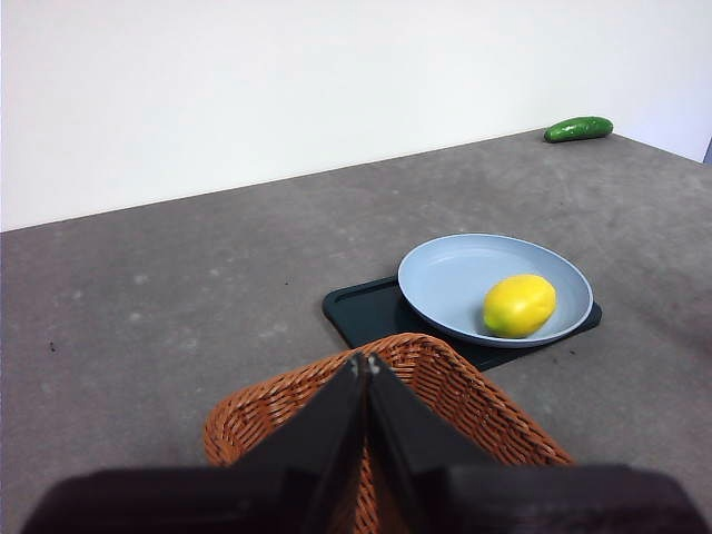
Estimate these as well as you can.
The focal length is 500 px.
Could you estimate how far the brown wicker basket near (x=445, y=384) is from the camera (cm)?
39.4
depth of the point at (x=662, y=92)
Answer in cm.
117.8
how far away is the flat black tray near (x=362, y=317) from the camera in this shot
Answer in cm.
53.1
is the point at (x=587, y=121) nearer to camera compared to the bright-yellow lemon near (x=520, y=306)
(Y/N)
N
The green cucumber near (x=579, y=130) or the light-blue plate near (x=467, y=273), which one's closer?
light-blue plate
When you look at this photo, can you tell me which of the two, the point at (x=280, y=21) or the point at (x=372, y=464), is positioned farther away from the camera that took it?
point at (x=280, y=21)
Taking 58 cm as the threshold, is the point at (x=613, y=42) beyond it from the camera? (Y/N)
Y
